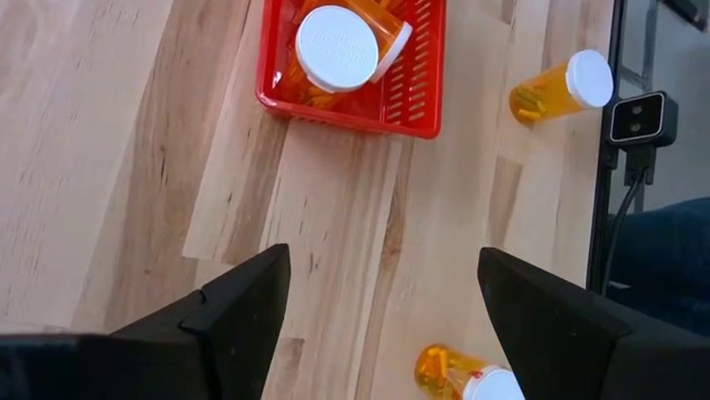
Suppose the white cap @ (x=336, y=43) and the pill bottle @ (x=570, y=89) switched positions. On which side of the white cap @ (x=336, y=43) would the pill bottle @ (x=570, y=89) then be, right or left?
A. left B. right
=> A. left
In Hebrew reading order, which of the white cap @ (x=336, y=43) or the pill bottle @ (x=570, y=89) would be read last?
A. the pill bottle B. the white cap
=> B. the white cap
